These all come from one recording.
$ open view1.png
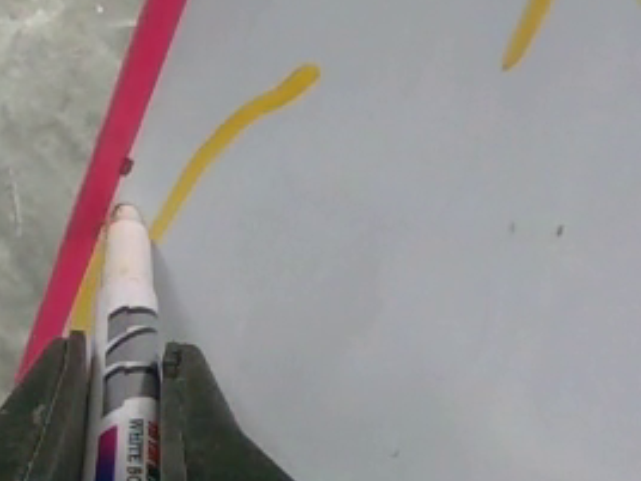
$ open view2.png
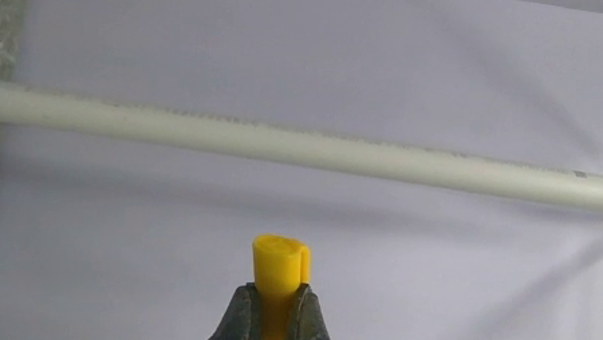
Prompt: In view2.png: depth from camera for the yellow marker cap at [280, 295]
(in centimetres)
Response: Roughly 12.7 cm.

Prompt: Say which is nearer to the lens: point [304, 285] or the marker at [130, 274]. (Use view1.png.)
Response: The marker at [130, 274].

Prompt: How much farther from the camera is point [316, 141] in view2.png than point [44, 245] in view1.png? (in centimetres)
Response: 7.0 cm.

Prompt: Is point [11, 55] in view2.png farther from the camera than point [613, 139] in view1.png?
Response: Yes.

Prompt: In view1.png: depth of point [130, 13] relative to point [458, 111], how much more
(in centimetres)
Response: Roughly 15.7 cm.

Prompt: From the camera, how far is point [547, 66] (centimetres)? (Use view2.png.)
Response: Roughly 85.0 cm.

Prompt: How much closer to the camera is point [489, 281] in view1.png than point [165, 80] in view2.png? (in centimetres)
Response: 58.6 cm.

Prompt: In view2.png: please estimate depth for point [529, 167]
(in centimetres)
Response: Roughly 38.2 cm.

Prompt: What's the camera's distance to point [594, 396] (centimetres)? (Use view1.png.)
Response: Roughly 22.5 cm.

